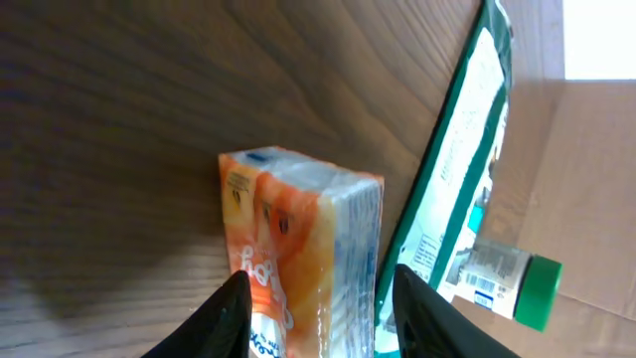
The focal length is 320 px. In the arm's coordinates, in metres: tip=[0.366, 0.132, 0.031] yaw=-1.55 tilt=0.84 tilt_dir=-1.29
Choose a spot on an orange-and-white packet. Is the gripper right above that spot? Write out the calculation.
Orange-and-white packet: at (298, 249)
Spot straight below the gripper: (314, 296)
Gap right in the picture ≈ -0.010 m
Gap up in the picture ≈ 0.019 m
Picture right, in the arm's axes = (cos(yaw), sin(yaw)) = (cos(-1.55), sin(-1.55)) = (0.021, -1.000)
Picture up, in the arm's axes = (-sin(yaw), cos(yaw)) = (1.000, 0.021)
Move = gap right × picture right + gap up × picture up = -0.010 × (0.021, -1.000) + 0.019 × (1.000, 0.021) = (0.019, 0.010) m
Goal = tip + move = (0.366, 0.132) + (0.019, 0.010) = (0.385, 0.142) m
Length of the move = √(0.019² + 0.010²) = 0.021 m
Lined up (within 0.02 m)? 0.021 ≥ 0.02, so no
